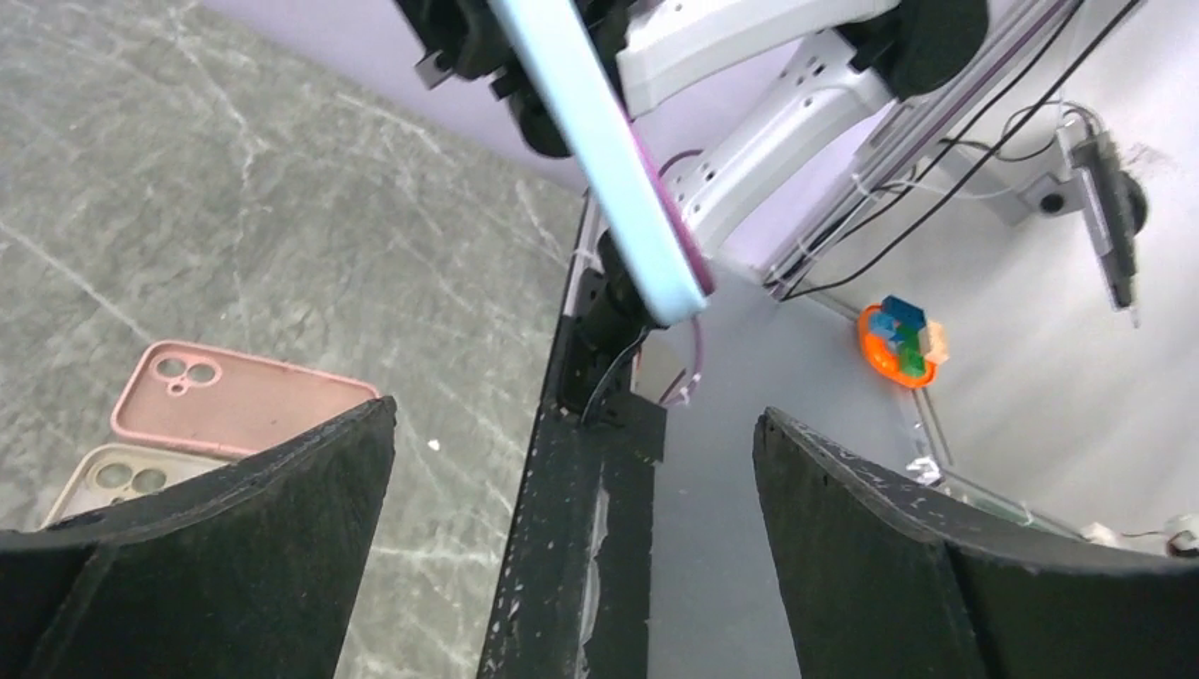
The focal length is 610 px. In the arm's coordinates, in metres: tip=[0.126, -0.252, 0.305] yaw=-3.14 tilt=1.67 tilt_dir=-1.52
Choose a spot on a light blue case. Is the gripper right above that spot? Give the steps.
Light blue case: at (543, 27)
Where the gripper would land: below the image
Offset right in the image: about -0.039 m
Offset up in the image: about 0.027 m
Image right, in the arm's axes = (cos(yaw), sin(yaw)) = (cos(-3.14), sin(-3.14)) = (-1.000, -0.002)
Image up, in the arm's axes = (-sin(yaw), cos(yaw)) = (0.002, -1.000)
Move = offset right * image right + offset up * image up = -0.039 * (-1.000, -0.002) + 0.027 * (0.002, -1.000) = (0.039, -0.027) m
Goal = tip + move = (0.126, -0.252) + (0.039, -0.027) = (0.165, -0.279) m
Length of the move = sqrt(0.039^2 + (-0.027)^2) = 0.047 m
Lined up (within 0.02 m)? 0.047 >= 0.02, so no
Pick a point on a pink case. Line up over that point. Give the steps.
Pink case: at (218, 402)
Where the gripper would land: below the image
Offset right in the image: about -0.137 m
Offset up in the image: about 0.162 m
Image right, in the arm's axes = (cos(yaw), sin(yaw)) = (cos(-3.14), sin(-3.14)) = (-1.000, -0.002)
Image up, in the arm's axes = (-sin(yaw), cos(yaw)) = (0.002, -1.000)
Move = offset right * image right + offset up * image up = -0.137 * (-1.000, -0.002) + 0.162 * (0.002, -1.000) = (0.137, -0.162) m
Goal = tip + move = (0.126, -0.252) + (0.137, -0.162) = (0.263, -0.414) m
Length of the move = sqrt(0.137^2 + (-0.162)^2) = 0.212 m
Lined up before the move (within 0.02 m)? 0.212 >= 0.02, so no
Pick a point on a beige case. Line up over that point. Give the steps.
Beige case: at (122, 473)
Where the gripper would land: below the image
Offset right in the image: about -0.163 m
Offset up in the image: about 0.100 m
Image right, in the arm's axes = (cos(yaw), sin(yaw)) = (cos(-3.14), sin(-3.14)) = (-1.000, -0.002)
Image up, in the arm's axes = (-sin(yaw), cos(yaw)) = (0.002, -1.000)
Move = offset right * image right + offset up * image up = -0.163 * (-1.000, -0.002) + 0.100 * (0.002, -1.000) = (0.163, -0.100) m
Goal = tip + move = (0.126, -0.252) + (0.163, -0.100) = (0.289, -0.352) m
Length of the move = sqrt(0.163^2 + (-0.100)^2) = 0.191 m
Lined up before the move (within 0.02 m)? 0.191 >= 0.02, so no
